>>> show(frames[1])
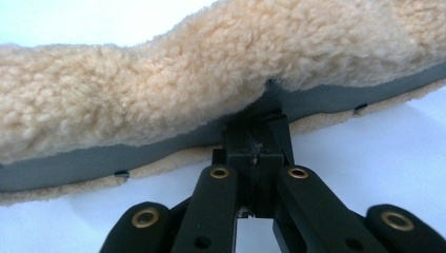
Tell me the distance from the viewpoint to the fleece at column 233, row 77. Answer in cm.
6.9 cm.

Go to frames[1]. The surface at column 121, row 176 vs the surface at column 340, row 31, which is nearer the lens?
The surface at column 340, row 31.

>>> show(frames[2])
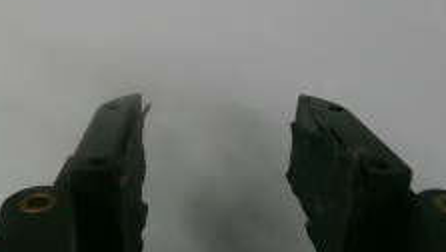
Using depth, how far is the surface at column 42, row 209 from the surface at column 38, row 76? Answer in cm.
10.3 cm.

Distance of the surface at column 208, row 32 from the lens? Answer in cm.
17.0 cm.

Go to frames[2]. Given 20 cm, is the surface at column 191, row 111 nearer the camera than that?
Yes.

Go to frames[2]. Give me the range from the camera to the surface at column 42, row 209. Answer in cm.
6.6 cm.

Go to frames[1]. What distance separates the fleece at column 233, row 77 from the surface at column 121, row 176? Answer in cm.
13.0 cm.

